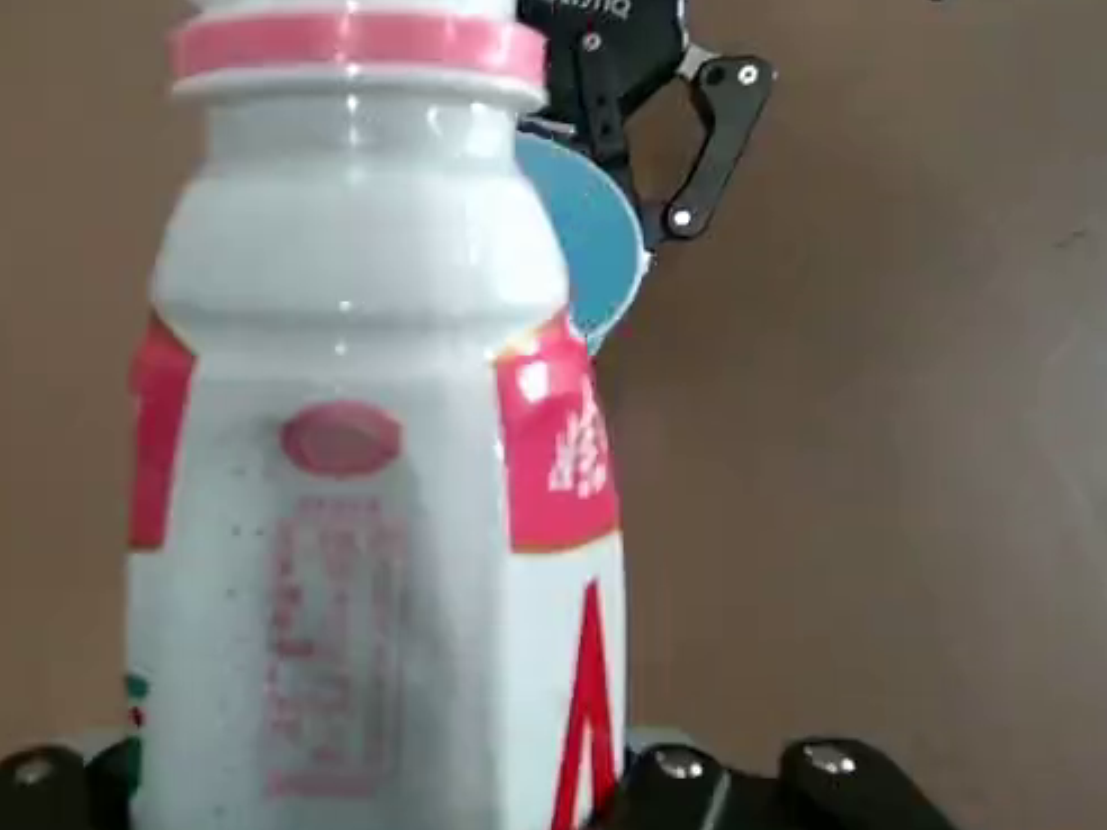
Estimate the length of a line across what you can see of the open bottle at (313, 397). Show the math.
True size ≈ 4.8 cm
Edge pixels: (136, 397), (595, 397)
Apparent size = 595 - 136 = 459 px
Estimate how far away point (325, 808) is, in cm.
8.6
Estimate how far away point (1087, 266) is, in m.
0.36
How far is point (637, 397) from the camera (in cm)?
30.9
